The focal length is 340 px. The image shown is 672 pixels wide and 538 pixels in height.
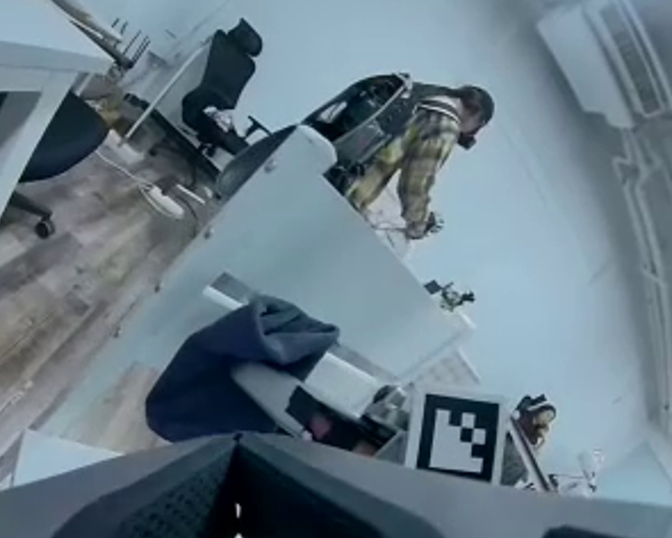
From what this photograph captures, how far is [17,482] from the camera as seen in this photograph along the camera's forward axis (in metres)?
0.218

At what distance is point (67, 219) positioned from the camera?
102.1 centimetres

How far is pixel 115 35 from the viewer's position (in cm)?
78.6

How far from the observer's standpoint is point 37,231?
0.855m

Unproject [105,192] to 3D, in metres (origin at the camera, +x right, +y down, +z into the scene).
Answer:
(-1.040, -0.371, 1.330)

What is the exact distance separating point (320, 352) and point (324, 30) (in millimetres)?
2796

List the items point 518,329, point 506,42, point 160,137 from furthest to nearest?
point 518,329, point 506,42, point 160,137

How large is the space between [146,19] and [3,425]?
2.361 meters

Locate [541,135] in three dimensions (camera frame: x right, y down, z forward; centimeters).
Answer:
(179.5, -111.1, 283.0)

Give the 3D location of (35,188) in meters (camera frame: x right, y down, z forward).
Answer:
(-1.101, -0.325, 0.951)

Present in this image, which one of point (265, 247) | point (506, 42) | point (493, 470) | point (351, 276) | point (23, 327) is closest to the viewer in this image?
point (493, 470)

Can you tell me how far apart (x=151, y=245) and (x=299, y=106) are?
1718 millimetres

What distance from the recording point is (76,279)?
2.991 feet

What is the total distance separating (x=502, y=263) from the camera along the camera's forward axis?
10.513ft

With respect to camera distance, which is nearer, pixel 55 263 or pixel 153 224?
pixel 55 263

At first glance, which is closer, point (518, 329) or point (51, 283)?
point (51, 283)

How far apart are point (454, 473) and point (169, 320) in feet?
0.744

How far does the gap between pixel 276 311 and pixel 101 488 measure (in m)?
0.183

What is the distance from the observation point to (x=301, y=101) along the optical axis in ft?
8.288

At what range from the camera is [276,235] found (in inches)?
9.67

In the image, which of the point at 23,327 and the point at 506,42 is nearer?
the point at 23,327

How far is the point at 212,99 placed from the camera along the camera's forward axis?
209.5cm

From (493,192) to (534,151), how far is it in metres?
0.517
